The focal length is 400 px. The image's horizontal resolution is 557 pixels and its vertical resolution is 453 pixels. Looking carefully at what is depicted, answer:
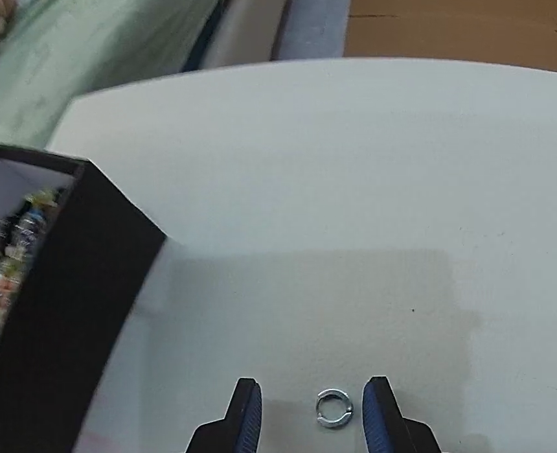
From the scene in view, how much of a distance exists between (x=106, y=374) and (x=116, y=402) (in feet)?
0.04

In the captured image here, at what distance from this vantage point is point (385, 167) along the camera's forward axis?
6.30 inches

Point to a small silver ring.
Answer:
(333,410)

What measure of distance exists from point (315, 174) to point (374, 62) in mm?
76

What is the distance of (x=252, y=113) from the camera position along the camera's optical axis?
194mm

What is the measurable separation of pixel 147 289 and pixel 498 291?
13.9 centimetres

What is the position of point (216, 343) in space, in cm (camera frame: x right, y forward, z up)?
(-2.4, 14.4, -4.3)

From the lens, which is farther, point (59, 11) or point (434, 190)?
point (59, 11)

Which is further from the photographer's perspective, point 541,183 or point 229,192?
point 229,192

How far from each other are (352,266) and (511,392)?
0.240 ft

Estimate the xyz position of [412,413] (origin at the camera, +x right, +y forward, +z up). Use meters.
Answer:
(0.044, 0.114, -0.060)

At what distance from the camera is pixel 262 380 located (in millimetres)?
133

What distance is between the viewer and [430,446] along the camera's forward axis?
0.08 meters

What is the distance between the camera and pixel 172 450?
0.13 metres

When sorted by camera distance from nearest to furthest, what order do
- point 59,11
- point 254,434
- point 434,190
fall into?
point 254,434 → point 434,190 → point 59,11

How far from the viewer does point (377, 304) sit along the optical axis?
135 millimetres

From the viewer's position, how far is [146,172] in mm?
195

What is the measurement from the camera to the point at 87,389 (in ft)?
0.47

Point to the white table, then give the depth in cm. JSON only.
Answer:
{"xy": [497, 232], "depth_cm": 13.5}
